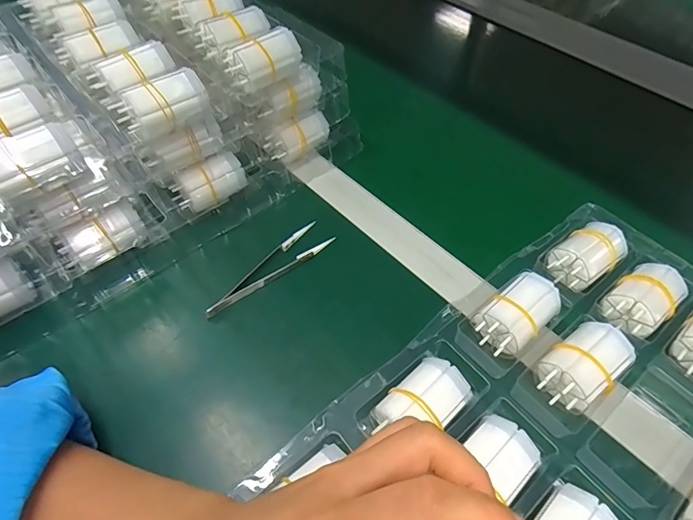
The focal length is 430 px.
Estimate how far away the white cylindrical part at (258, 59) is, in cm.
36.4
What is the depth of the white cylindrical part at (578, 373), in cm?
29.9
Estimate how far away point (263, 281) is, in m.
0.36
